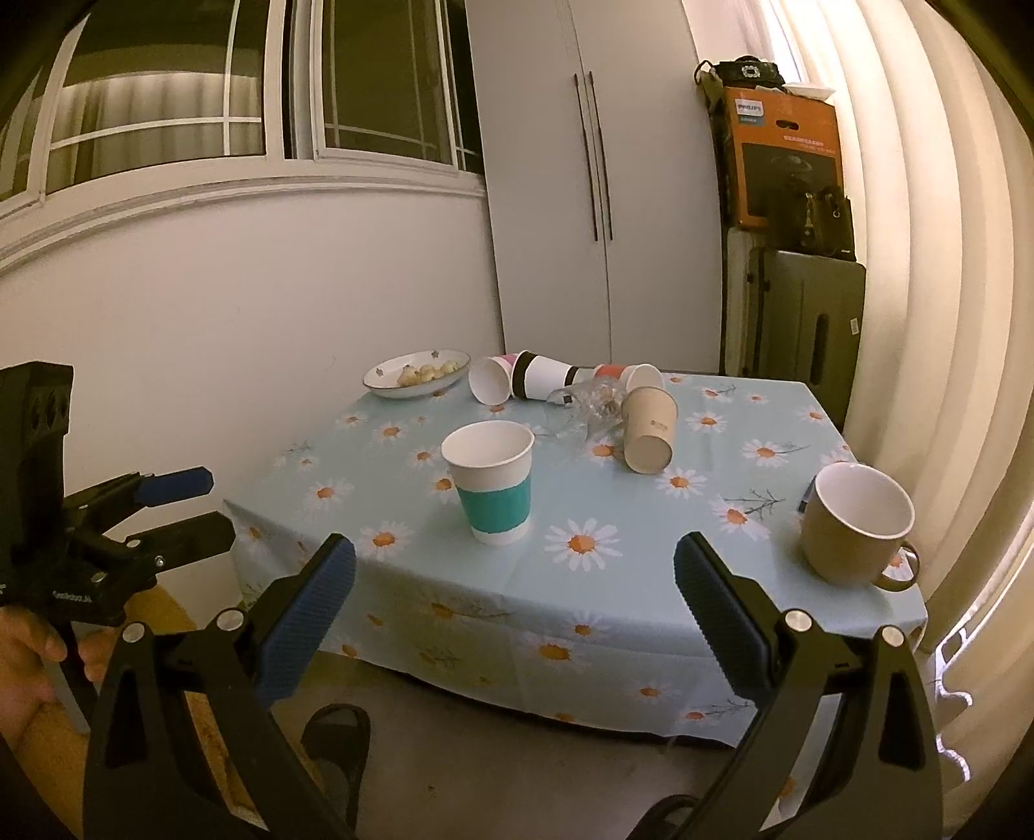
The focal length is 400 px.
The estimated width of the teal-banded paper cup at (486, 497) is 6.1 centimeters.
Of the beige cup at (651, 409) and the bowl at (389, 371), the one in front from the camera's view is the beige cup.
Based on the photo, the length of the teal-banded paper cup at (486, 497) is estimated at 10.6 centimeters.
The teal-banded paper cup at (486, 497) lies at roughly 30.7 centimeters from the camera.
